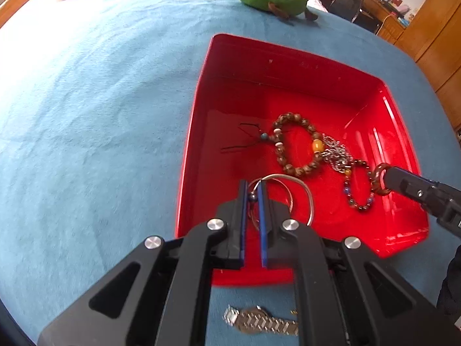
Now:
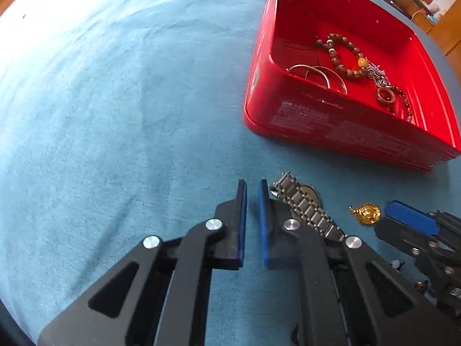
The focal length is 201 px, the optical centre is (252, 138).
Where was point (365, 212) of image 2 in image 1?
hidden
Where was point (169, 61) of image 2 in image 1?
[110, 199]
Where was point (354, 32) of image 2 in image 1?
[311, 95]
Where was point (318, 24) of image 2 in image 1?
[267, 100]
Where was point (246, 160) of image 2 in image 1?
hidden
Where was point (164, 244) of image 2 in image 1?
on the gripper
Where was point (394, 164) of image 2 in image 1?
hidden
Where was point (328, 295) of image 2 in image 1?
on the gripper
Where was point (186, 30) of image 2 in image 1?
[119, 151]
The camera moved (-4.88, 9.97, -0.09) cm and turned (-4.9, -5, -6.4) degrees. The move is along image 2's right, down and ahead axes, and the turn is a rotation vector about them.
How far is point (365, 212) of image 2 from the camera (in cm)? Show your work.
Same point in image 1: hidden, so can't triangulate
Depth ~ 14.4 cm
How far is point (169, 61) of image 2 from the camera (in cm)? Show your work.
Same point in image 1: (110, 199)
Lens distortion: too large to triangulate
Depth ~ 16.4 cm
